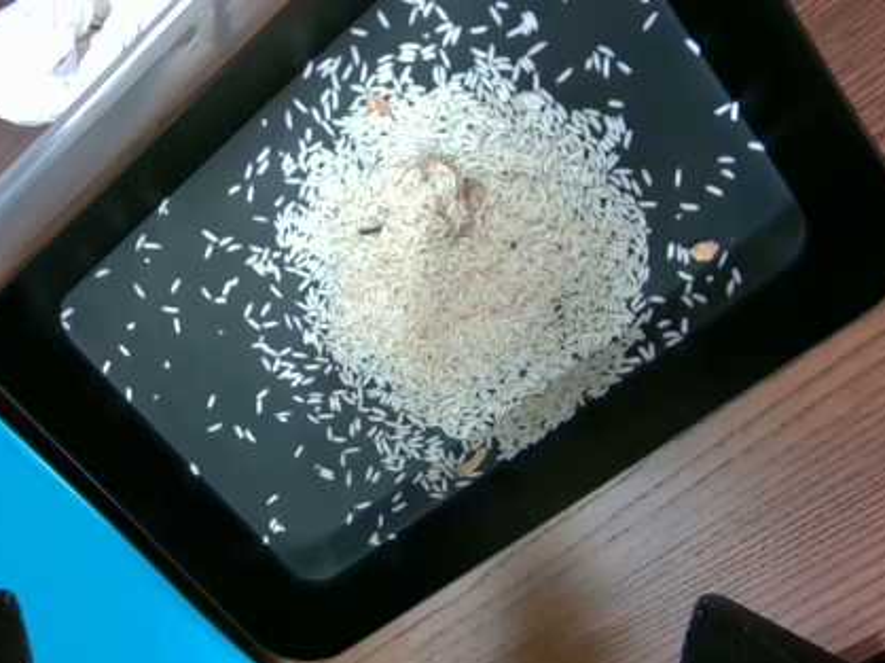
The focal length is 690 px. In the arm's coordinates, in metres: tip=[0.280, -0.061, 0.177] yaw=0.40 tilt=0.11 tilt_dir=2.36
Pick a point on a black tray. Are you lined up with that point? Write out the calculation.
Black tray: pixel (312, 592)
Spot straight below the gripper: (374, 317)
Error right in the picture ≈ -0.026 m
Error up in the picture ≈ -0.126 m
Picture right, in the arm's axes = (cos(yaw), sin(yaw)) = (cos(0.40), sin(0.40)) = (0.921, 0.389)
Picture up, in the arm's axes = (-sin(yaw), cos(yaw)) = (-0.389, 0.921)
Move = error right × picture right + error up × picture up = -0.026 × (0.921, 0.389) + (-0.126) × (-0.389, 0.921) = (0.025, -0.126) m
Goal = tip + move = (0.280, -0.061) + (0.025, -0.126) = (0.305, -0.187) m
Distance to move = √(0.025² + (-0.126)²) = 0.128 m
Lined up (within 0.02 m)? 0.128 ≥ 0.02, so no
